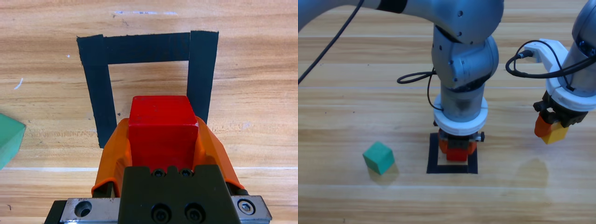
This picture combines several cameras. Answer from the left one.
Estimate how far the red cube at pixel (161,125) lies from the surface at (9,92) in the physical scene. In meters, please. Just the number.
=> 0.141
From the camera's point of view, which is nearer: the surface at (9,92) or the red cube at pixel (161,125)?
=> red cube at pixel (161,125)
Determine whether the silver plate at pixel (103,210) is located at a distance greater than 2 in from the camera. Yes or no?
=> yes
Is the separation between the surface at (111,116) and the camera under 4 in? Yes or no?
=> no
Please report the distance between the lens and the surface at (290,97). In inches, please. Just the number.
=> 5.9
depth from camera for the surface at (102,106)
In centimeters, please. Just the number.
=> 16.1
